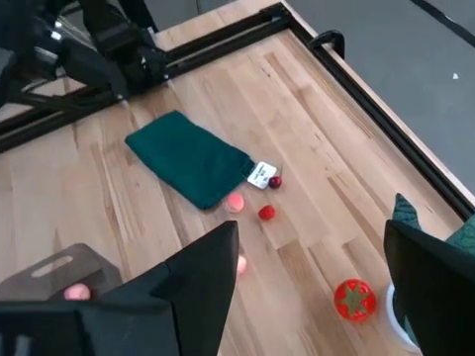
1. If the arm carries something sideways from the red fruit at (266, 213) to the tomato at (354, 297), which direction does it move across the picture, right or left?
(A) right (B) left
A
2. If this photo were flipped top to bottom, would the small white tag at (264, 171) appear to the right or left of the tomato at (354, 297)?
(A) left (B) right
A
